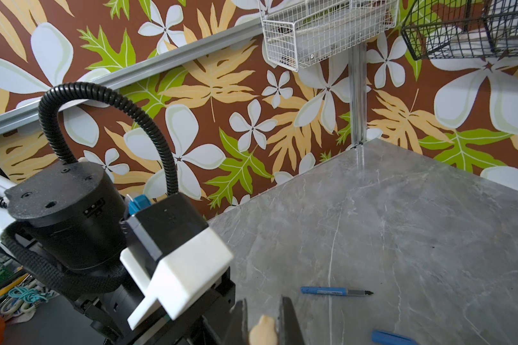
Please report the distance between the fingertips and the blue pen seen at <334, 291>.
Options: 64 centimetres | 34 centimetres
34 centimetres
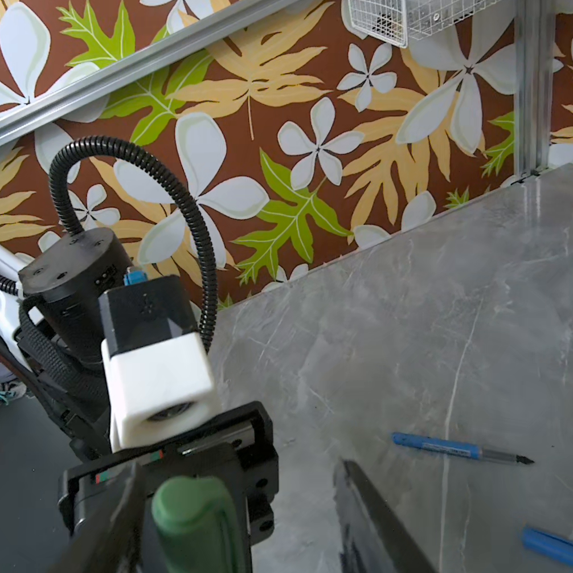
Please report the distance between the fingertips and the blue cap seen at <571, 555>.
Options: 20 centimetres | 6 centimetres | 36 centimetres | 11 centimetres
36 centimetres
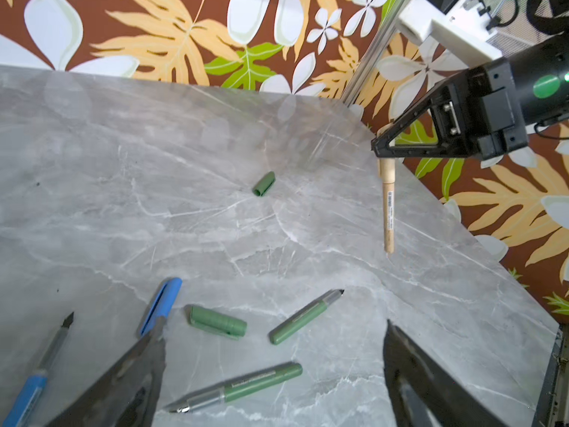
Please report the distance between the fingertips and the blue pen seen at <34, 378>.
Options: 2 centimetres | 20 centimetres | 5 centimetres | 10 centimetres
20 centimetres
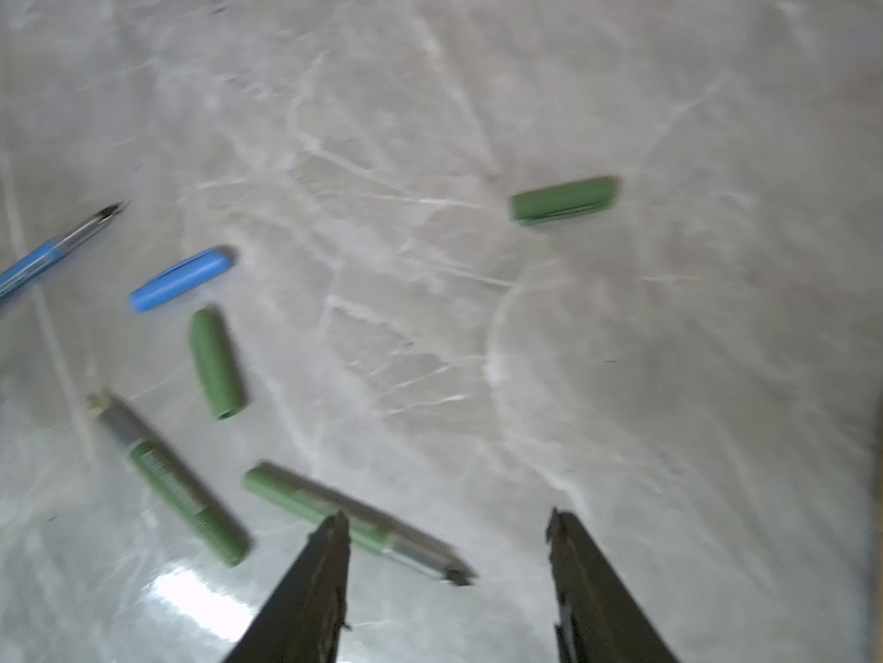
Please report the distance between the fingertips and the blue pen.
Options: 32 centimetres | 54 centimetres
32 centimetres
